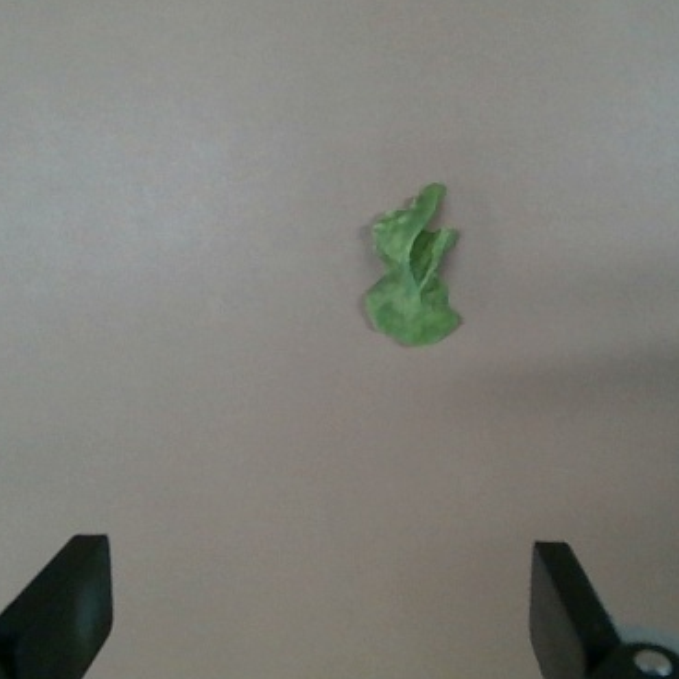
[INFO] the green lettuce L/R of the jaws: right
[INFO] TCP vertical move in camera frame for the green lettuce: up
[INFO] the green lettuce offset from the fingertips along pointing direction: 390 millimetres
